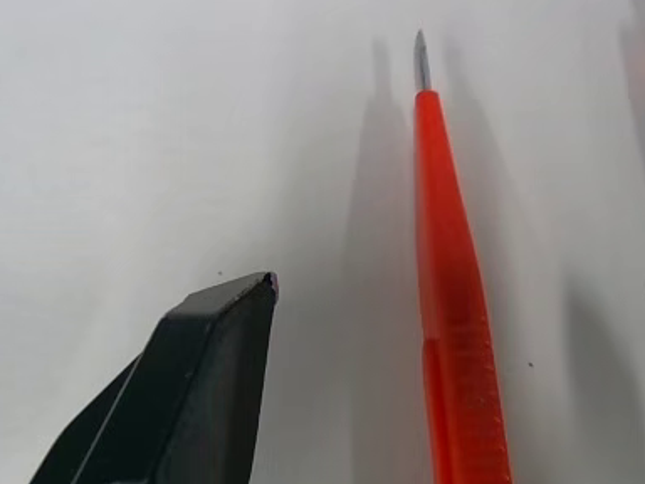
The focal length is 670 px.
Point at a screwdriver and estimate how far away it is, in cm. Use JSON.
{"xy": [471, 462], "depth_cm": 11.2}
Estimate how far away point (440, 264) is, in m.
0.129
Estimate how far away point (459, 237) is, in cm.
13.3
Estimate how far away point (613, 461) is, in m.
0.124
